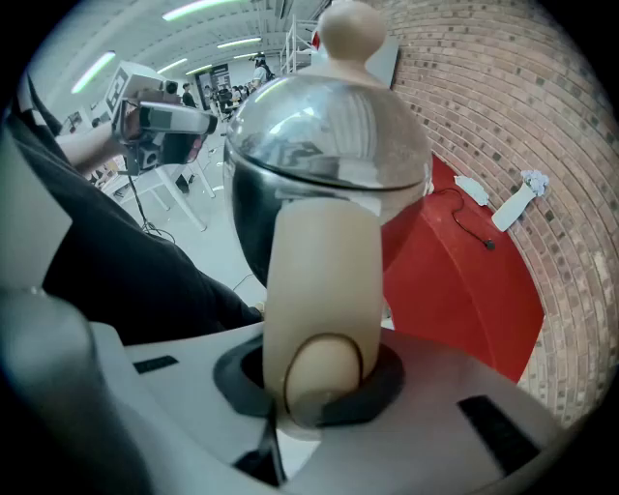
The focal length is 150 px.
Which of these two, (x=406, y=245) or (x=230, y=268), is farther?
(x=230, y=268)

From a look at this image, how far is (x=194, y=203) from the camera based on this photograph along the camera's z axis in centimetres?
148.7

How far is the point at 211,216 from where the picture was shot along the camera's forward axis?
136.3cm

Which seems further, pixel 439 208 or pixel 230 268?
pixel 230 268

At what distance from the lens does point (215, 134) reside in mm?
2945

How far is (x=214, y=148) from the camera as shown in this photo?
237.7 centimetres

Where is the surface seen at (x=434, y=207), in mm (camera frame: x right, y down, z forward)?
(430, -128, 404)

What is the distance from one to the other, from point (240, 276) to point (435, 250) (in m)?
1.157

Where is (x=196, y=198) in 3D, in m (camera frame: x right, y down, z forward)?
(-1.428, -0.579, 1.531)

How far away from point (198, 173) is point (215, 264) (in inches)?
39.42

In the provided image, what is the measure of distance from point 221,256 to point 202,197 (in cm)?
98.9

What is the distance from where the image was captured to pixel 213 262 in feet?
3.603

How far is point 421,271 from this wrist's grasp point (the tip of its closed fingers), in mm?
486

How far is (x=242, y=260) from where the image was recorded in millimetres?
1109

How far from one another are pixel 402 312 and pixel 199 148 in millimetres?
768

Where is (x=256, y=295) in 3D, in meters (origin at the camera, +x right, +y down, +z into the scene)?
(-0.379, 0.364, 0.976)

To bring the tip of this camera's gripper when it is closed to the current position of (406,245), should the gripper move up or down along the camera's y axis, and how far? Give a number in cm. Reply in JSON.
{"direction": "up", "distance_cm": 5.1}

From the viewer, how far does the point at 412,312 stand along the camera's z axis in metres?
0.461

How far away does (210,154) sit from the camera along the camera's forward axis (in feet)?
7.308

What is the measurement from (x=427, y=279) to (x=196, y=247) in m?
1.642

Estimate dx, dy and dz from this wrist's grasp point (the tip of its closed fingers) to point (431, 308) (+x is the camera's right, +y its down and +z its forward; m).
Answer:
(0.419, 0.165, 0.277)

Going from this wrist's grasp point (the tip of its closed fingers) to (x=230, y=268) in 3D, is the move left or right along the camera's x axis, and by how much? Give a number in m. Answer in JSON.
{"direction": "left", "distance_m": 0.625}

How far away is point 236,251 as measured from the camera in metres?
1.150

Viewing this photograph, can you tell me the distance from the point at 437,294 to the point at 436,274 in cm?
6.9
